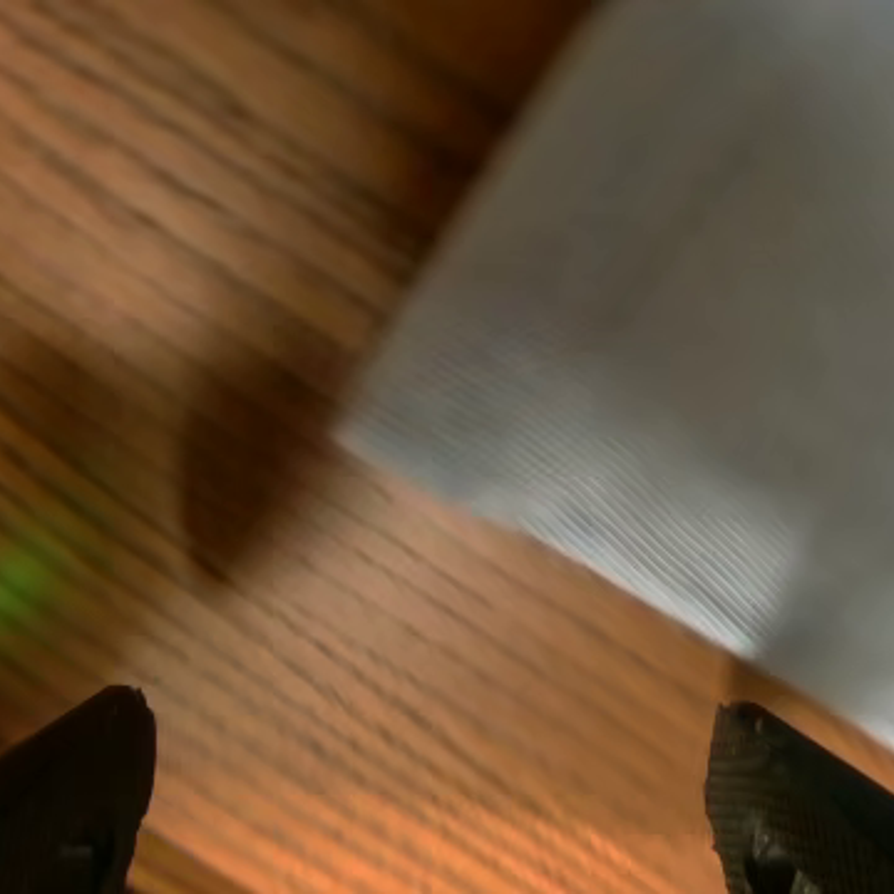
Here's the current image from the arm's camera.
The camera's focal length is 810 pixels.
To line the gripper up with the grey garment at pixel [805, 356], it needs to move thirty-six millimetres right.
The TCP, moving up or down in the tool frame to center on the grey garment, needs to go forty-six millimetres up.
